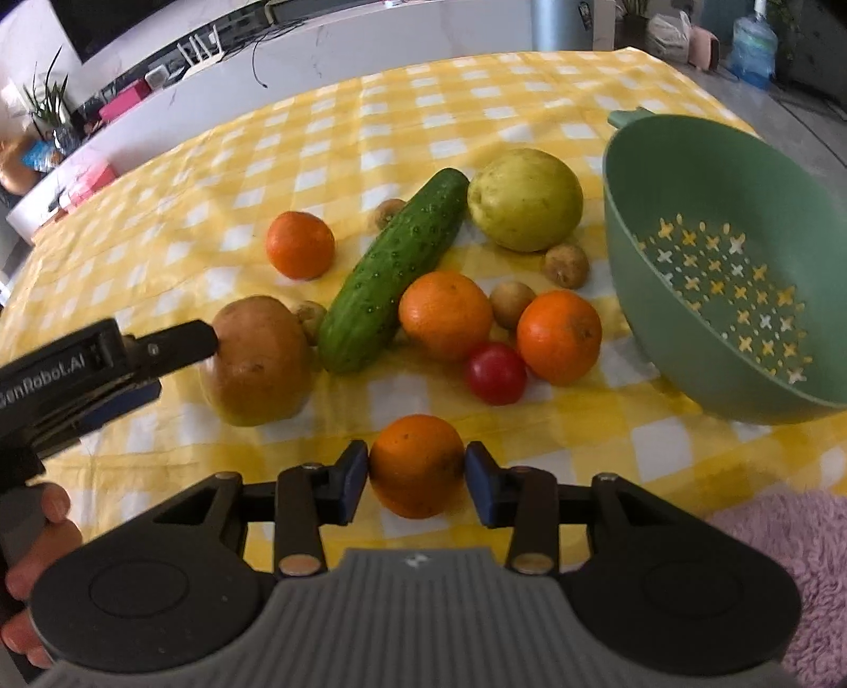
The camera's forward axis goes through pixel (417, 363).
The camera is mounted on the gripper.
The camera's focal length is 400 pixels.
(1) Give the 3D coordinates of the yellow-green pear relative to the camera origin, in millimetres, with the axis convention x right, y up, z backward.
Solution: (57, 78, -195)
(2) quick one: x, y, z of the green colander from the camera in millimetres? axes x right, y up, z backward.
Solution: (213, 62, -207)
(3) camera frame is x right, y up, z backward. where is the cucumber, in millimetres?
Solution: (-13, 44, -203)
